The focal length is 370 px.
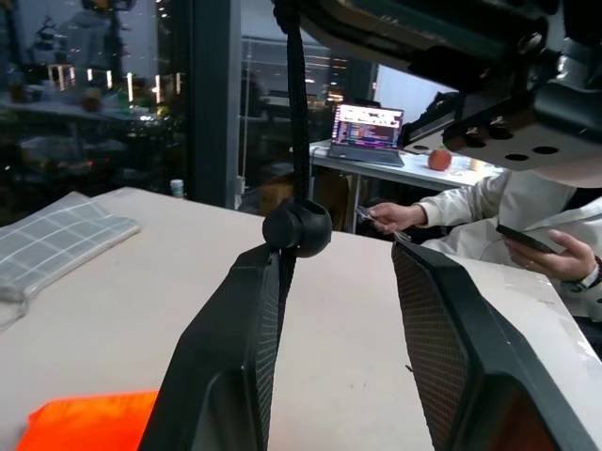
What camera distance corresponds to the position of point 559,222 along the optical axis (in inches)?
29.09

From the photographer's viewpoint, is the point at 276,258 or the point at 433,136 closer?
the point at 276,258

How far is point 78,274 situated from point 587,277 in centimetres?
78.6

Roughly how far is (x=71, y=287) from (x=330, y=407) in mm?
314

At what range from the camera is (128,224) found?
55.2cm

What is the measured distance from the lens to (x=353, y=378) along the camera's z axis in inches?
12.67

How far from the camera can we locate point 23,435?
232 millimetres

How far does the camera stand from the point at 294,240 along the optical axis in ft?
0.335

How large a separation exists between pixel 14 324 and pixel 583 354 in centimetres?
57.6

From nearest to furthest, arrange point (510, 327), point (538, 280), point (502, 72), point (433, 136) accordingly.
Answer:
point (510, 327), point (502, 72), point (433, 136), point (538, 280)

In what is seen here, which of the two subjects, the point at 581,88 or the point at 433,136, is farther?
the point at 433,136

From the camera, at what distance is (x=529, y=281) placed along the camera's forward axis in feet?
1.960

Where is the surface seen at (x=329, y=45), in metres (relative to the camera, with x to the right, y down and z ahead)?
(0.007, -0.047, 0.097)

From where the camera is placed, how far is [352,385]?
0.314 m

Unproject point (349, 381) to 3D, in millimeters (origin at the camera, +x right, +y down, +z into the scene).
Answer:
(40, 134, 319)

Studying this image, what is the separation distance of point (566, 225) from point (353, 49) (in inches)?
32.29

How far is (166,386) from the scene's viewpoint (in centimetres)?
6.1

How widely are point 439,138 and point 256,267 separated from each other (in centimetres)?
8.3

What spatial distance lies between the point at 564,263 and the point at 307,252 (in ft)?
2.263

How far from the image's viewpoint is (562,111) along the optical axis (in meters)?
0.083

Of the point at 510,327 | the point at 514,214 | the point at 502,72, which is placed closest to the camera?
the point at 510,327

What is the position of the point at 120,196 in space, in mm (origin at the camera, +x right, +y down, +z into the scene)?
(-351, -57, 714)
